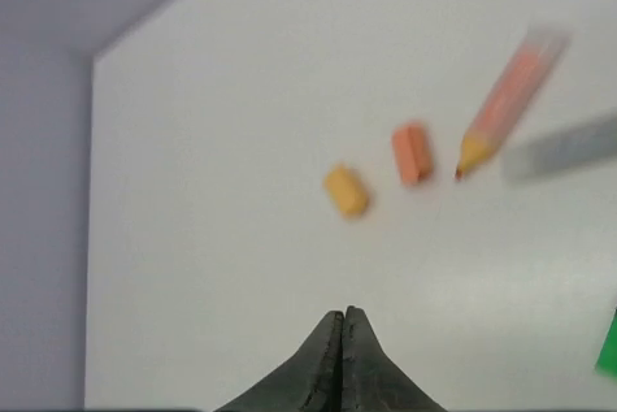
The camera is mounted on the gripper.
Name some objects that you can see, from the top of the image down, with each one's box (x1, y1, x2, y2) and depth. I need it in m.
orange eraser: [392, 122, 433, 186]; 0.348 m
yellow eraser: [323, 165, 369, 217]; 0.383 m

